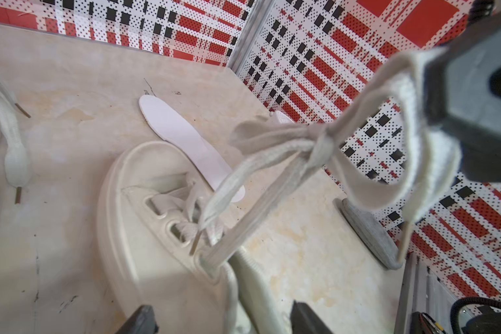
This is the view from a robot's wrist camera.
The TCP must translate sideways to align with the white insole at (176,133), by 7.7 centimeters left.
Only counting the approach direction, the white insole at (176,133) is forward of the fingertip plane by 32.2 centimeters.
